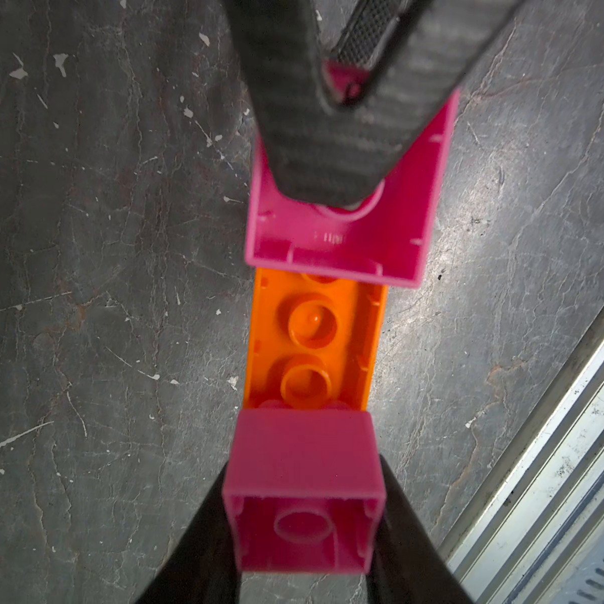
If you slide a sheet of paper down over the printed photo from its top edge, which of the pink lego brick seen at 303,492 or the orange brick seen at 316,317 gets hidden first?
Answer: the orange brick
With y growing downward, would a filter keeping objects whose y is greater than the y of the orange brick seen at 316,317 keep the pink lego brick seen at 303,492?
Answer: yes
